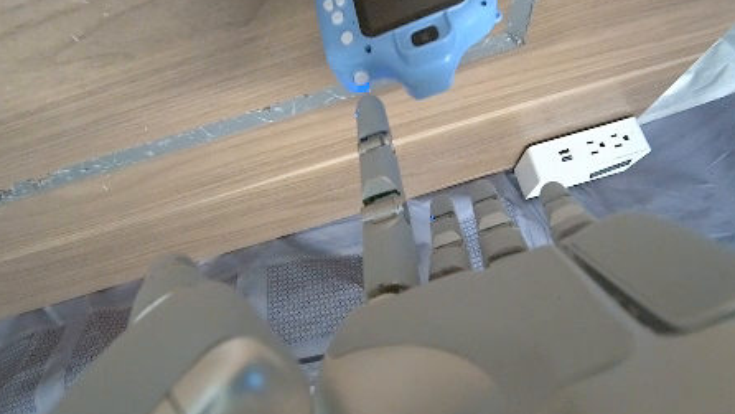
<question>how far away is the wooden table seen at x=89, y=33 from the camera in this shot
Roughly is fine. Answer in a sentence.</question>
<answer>It's roughly 18 cm from the lens.</answer>
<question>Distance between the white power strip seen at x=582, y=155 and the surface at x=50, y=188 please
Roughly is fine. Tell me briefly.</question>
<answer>Looks like 51 cm.</answer>
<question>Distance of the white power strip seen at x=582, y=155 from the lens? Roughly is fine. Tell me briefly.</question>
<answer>Roughly 42 cm.</answer>
